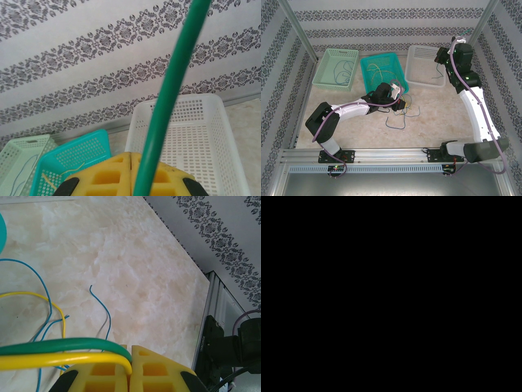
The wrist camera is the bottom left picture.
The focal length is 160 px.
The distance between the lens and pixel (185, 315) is 37.1 centimetres.
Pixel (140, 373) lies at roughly 6.3 centimetres from the camera.
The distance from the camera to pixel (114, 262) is 29.9 centimetres.
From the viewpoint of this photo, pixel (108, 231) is 31.9 centimetres away.
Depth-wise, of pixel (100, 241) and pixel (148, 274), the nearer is pixel (100, 241).
